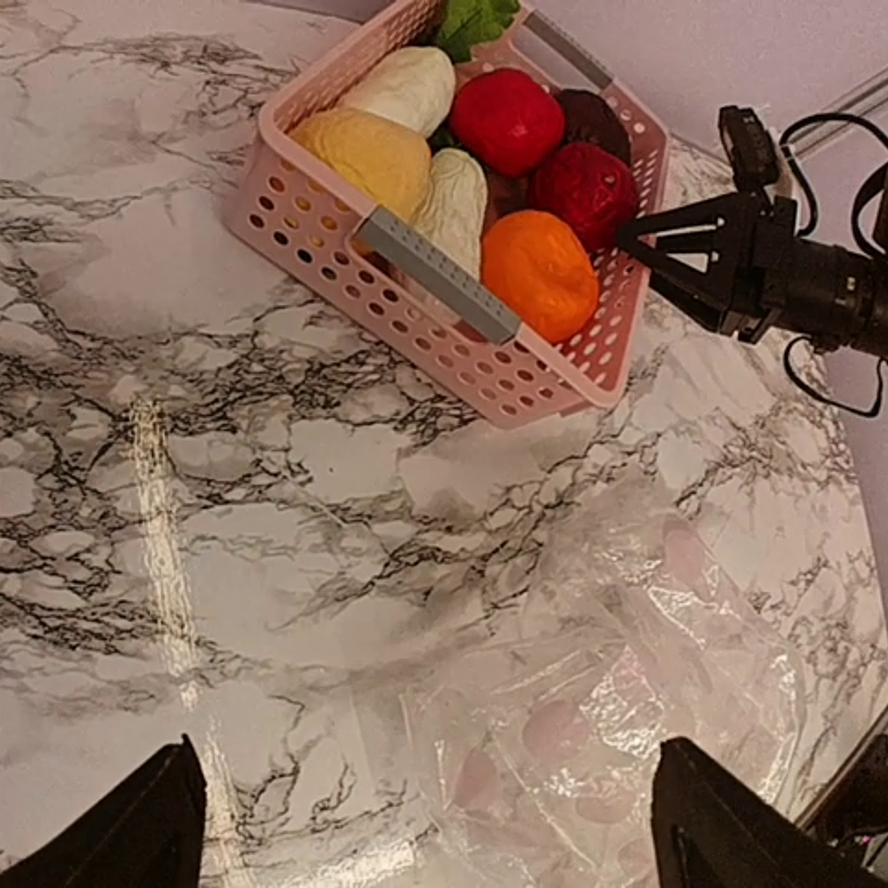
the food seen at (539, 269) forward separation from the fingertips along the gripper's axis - 27.2 centimetres
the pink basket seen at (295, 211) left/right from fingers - 5.8 centimetres to the left
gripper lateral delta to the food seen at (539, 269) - 6.2 centimetres to the right
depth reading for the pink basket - 26.3 centimetres
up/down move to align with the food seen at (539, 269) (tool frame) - 4.4 centimetres up
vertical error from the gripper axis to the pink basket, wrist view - 7.7 centimetres up
